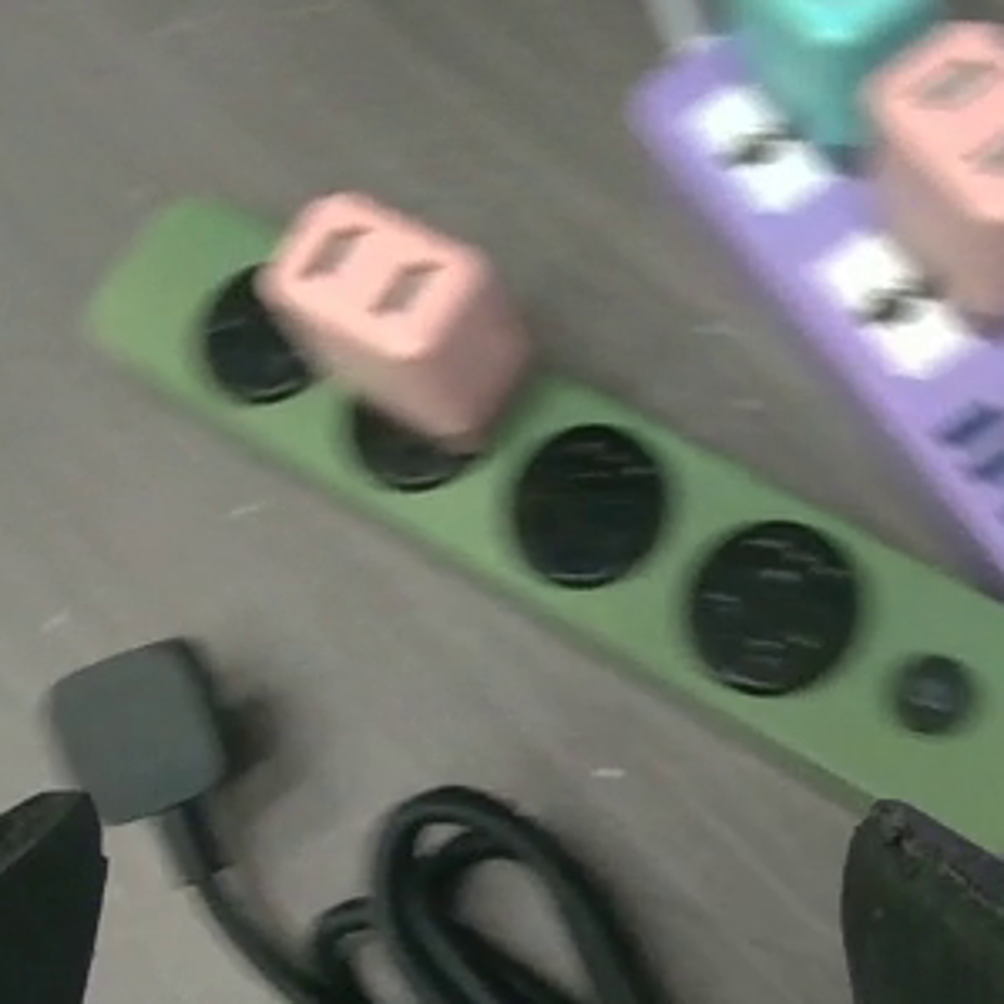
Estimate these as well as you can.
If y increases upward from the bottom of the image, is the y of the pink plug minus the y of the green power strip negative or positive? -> Positive.
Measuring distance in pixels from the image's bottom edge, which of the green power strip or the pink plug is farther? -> The pink plug.
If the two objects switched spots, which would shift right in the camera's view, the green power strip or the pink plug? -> The pink plug.
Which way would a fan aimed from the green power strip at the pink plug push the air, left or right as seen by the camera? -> Left.
